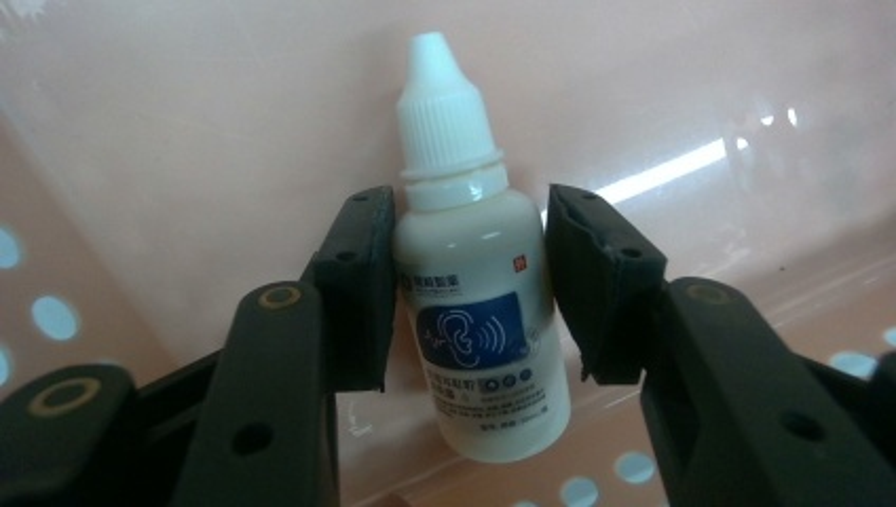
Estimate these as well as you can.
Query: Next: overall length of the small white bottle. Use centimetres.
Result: 8.4 cm
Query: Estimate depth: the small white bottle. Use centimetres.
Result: 8.3 cm
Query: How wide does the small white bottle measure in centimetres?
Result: 2.9 cm
